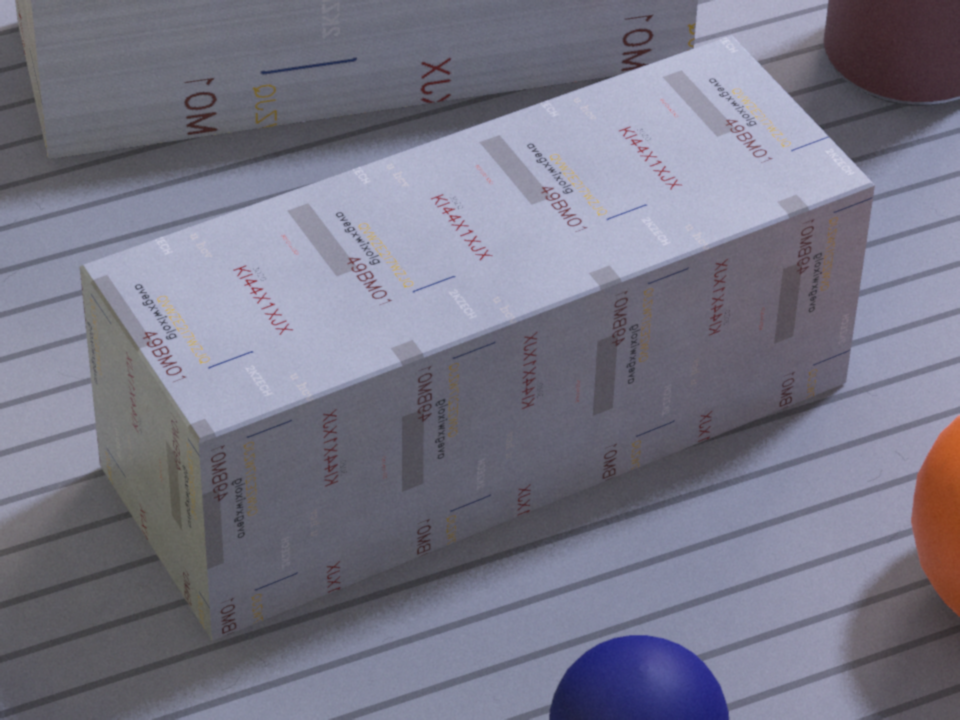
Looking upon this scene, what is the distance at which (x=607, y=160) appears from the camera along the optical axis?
0.792 metres

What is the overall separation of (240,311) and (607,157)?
108mm

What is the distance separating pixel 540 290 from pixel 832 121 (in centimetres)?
19.1

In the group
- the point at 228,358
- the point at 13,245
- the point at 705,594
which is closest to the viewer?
the point at 228,358

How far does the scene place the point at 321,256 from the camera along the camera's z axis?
2.509ft

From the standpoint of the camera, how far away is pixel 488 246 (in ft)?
2.521

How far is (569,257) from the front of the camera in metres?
0.766

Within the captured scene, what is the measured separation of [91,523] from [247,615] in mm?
55

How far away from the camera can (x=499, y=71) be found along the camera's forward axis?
3.006 feet

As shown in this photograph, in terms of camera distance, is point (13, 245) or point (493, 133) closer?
point (493, 133)

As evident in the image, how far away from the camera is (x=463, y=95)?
0.920 metres

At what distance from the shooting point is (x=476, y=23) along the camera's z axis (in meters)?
0.901

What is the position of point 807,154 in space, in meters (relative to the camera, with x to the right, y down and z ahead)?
(0.084, -0.053, 0.795)

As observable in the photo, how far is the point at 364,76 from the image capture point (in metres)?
0.905

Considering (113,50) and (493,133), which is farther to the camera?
(113,50)

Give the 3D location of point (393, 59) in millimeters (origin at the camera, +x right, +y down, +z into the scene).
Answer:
(-25, -88, 903)

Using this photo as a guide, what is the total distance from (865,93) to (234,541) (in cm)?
27.7
